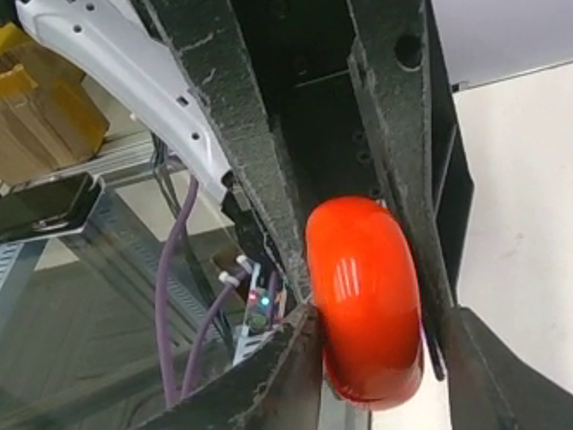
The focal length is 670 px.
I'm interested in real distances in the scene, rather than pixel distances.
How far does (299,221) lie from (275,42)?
5.5cm

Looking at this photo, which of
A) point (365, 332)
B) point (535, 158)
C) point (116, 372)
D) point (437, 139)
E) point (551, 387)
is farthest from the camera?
point (116, 372)

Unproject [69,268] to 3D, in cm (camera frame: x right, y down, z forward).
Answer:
(-26.2, 6.6, 87.2)

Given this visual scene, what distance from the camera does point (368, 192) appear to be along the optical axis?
21.7 centimetres

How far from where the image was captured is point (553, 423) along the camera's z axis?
7.8cm

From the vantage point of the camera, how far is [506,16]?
28.63 inches

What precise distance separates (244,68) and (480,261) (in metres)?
0.40

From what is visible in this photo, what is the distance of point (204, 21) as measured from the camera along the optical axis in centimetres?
17.7

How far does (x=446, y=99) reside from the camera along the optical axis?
20.0 cm

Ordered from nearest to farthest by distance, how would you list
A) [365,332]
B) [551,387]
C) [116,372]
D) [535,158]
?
[551,387]
[365,332]
[535,158]
[116,372]

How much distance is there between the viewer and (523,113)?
24.92 inches

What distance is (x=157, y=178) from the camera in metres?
0.85

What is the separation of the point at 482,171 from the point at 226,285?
0.850ft

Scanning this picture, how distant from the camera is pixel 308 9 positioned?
0.19 m

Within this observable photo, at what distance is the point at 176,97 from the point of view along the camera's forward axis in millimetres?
491

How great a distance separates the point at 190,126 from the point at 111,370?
37.9 cm

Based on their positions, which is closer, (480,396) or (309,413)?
(480,396)

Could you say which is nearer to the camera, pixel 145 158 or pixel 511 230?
pixel 511 230

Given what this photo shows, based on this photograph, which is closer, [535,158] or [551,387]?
[551,387]

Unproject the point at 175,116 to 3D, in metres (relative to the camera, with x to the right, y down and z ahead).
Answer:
(-0.076, -0.069, 0.491)

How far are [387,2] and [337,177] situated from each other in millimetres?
63

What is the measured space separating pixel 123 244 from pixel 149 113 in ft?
1.31

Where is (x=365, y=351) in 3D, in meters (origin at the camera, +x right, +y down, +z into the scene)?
(0.017, 0.029, 0.139)
